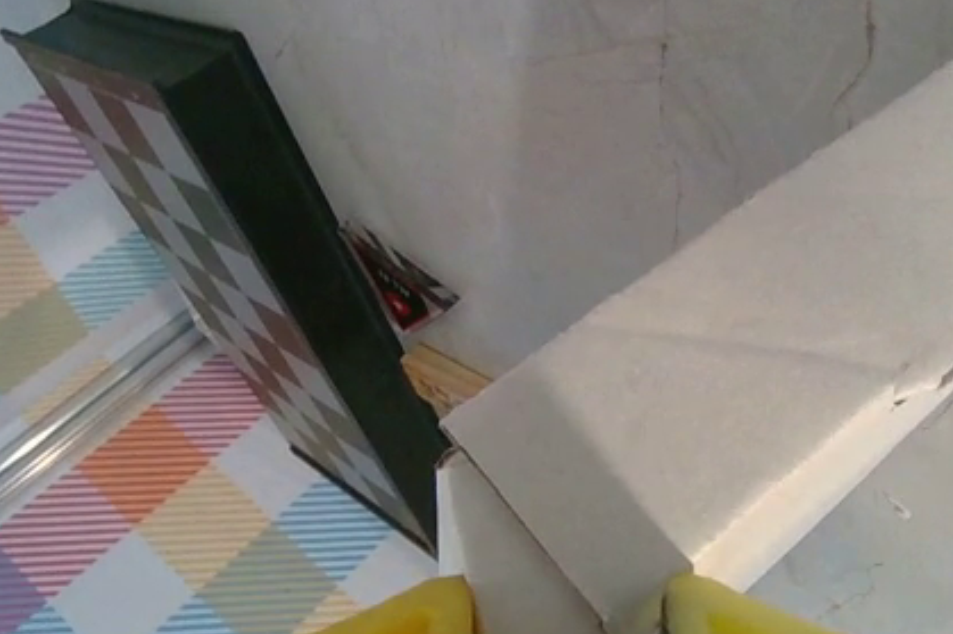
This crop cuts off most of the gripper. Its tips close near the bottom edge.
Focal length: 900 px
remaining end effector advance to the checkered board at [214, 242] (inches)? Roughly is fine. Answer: About 13in.
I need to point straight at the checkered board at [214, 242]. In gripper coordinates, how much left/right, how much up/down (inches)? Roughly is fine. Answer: 7in left / 4in down.
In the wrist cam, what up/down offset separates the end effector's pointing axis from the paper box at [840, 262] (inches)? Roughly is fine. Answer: 1in up.
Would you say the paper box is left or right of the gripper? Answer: Right.
